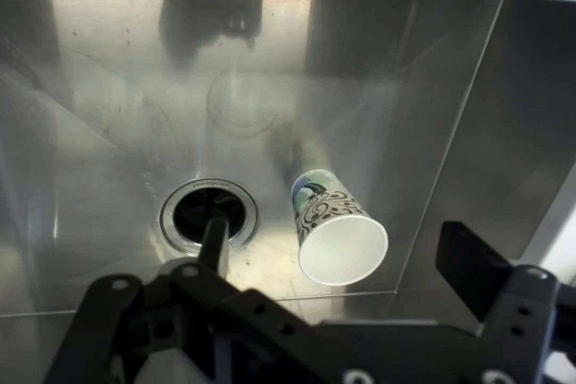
### Give me the longest visible dimension of the paper cup @ (342, 236). Use a full sentence.
Measured along its longest side, the paper cup @ (342, 236) is about 0.121 metres.

### Tell me the distance from the camera to the paper cup @ (342, 236). Use a full sentence.
The distance from the camera to the paper cup @ (342, 236) is 0.373 metres.

### I need the width of the paper cup @ (342, 236). Use a full sentence.
Measured across, the paper cup @ (342, 236) comes to 0.081 metres.

